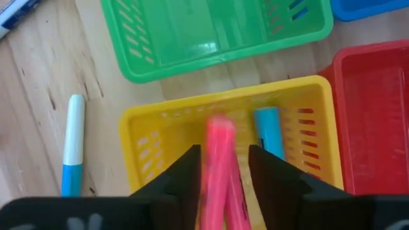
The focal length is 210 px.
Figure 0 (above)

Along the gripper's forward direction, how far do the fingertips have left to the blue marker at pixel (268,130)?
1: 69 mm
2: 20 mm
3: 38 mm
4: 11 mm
3
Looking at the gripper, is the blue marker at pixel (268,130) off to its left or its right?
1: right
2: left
1
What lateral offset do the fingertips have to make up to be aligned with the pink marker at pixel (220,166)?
3 mm to the left
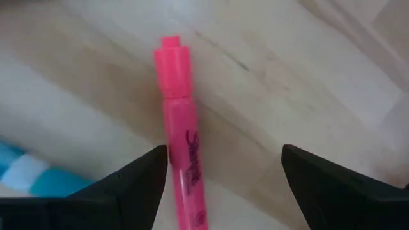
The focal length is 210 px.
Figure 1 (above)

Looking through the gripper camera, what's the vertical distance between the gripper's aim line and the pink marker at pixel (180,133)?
11 mm up
